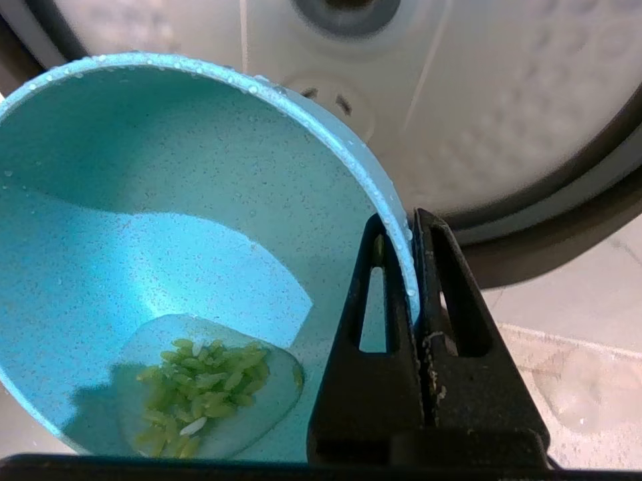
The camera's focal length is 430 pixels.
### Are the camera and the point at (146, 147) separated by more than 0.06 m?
Yes

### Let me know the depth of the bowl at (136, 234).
Roughly 0.174 m

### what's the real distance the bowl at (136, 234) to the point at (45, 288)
Roughly 0.034 m

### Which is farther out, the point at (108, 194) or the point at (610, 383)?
The point at (610, 383)

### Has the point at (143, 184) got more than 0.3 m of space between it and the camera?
No

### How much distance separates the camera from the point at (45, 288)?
Roughly 0.160 m

